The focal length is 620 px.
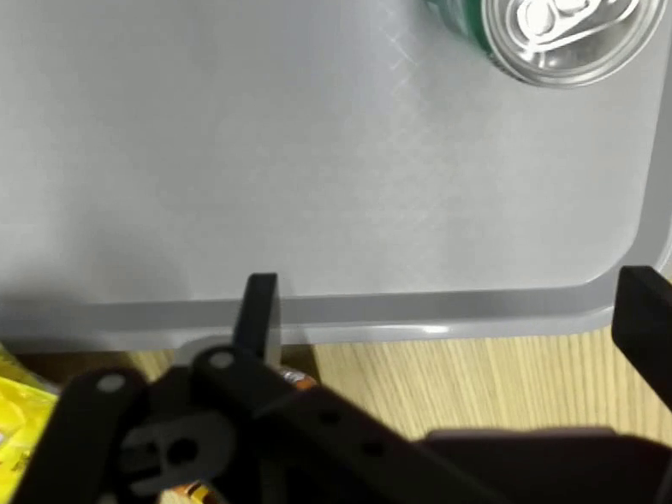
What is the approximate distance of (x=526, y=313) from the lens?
328 millimetres

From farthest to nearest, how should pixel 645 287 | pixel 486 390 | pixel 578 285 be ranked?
1. pixel 486 390
2. pixel 578 285
3. pixel 645 287

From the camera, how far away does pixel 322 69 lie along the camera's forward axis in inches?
11.16

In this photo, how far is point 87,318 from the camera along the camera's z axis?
32.5cm

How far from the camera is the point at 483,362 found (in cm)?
36.2

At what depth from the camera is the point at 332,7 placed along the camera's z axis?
0.272 m

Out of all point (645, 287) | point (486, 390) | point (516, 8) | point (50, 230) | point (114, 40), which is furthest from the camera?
point (486, 390)

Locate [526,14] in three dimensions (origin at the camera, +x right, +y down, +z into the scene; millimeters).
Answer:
(55, -69, 179)

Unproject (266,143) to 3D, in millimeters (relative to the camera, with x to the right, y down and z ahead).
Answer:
(-33, -52, 297)

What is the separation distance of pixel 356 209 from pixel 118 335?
0.453ft

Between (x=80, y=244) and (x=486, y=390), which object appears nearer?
(x=80, y=244)

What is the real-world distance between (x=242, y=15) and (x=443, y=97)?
3.92 inches

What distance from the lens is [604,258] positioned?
33.0 cm

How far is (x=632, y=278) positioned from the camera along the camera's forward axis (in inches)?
5.97

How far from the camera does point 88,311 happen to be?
328 millimetres

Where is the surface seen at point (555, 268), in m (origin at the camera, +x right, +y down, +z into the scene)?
(0.115, 0.008, 0.332)

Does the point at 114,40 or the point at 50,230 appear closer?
the point at 114,40

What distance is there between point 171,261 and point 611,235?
228 mm

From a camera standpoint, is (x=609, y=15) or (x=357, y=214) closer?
(x=609, y=15)

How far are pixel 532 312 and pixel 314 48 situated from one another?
17.4 centimetres

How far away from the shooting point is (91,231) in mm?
313

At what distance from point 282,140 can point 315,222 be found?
4.5 centimetres

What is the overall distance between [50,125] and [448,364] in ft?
0.800
